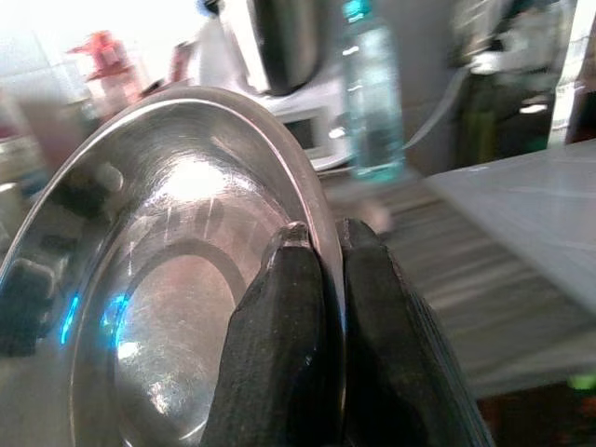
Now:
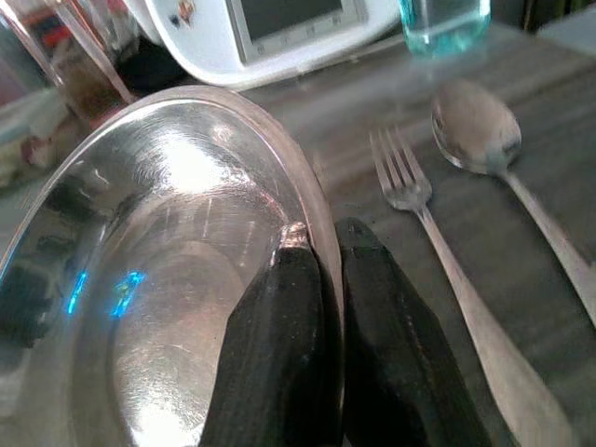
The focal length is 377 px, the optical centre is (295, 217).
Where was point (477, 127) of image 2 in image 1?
[369, 221]
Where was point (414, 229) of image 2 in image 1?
hidden
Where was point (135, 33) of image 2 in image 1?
hidden
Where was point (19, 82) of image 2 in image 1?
hidden
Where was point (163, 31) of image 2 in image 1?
hidden
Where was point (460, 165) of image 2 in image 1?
hidden
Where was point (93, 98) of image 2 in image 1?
hidden
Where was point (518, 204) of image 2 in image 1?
hidden
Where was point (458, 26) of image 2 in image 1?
[383, 168]
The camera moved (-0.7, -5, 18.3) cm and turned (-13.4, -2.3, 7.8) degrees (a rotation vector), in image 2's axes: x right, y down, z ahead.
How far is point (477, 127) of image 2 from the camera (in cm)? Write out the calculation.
Match in image 1: (369, 221)
Lens distortion: small
With the camera's turn undone = (369, 221) rotated by (13.4, 2.3, -7.8) degrees = (381, 120)
Disparity in x = 381 - 477 = -96 px
Pixels from centre = 381 - 295 = 86 px
Depth = (focal length * move right - pixels from centre * move ahead) / disparity = (377 * (-0.7) - 86 * 18.3) / (-96) = (-263.9 - 1573.8) / (-96) = -1837.7 / (-96) = 19.1 cm
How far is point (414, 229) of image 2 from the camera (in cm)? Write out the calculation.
Match in image 1: hidden, so can't triangulate
Depth ~ 16.9 cm
